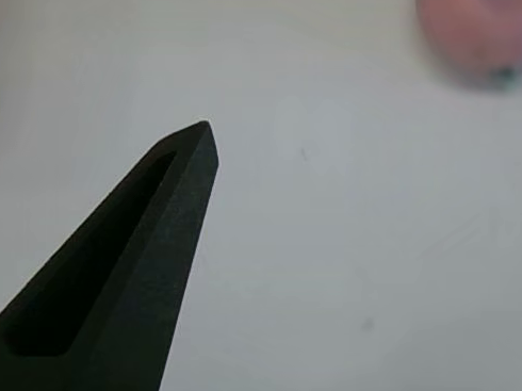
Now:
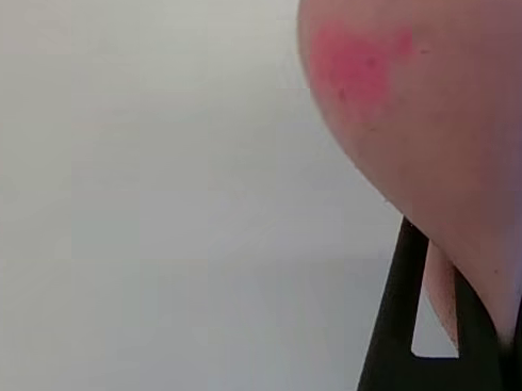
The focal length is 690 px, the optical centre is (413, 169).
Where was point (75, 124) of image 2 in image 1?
[199, 5]
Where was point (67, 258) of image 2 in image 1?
[171, 89]
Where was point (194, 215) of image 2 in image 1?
[262, 72]
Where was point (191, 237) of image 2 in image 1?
[257, 85]
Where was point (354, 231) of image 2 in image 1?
[365, 95]
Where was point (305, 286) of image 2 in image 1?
[327, 127]
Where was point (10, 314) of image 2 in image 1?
[121, 122]
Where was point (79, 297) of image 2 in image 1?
[172, 116]
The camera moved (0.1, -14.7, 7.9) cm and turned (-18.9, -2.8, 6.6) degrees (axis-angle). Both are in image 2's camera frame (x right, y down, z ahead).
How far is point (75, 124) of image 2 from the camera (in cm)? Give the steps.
Match in image 1: (199, 5)
Lens distortion: small
Without the rotation = (199, 5) rotated by (18.9, 2.8, -6.6) degrees = (175, -232)
Shift in y = -232 − 124 = -356 px
Pixels from centre = -232 − 169 = -401 px
Depth = (focal length × move down − pixels from centre × move ahead) / shift = (690 × (-14.7) − (-401) × 7.9) / (-356) = (-10143 − (-3167.9)) / (-356) = -6975.1 / (-356) = 19.6 cm
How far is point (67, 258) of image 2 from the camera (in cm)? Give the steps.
Match in image 1: (171, 89)
Lens distortion: small
Without the rotation = (171, 89) rotated by (18.9, 2.8, -6.6) degrees = (166, -126)
Shift in y = -126 − 258 = -384 px
Pixels from centre = -126 − 169 = -295 px
Depth = (focal length × move down − pixels from centre × move ahead) / shift = (690 × (-14.7) − (-295) × 7.9) / (-384) = (-10143 − (-2330.5)) / (-384) = -7812.5 / (-384) = 20.3 cm
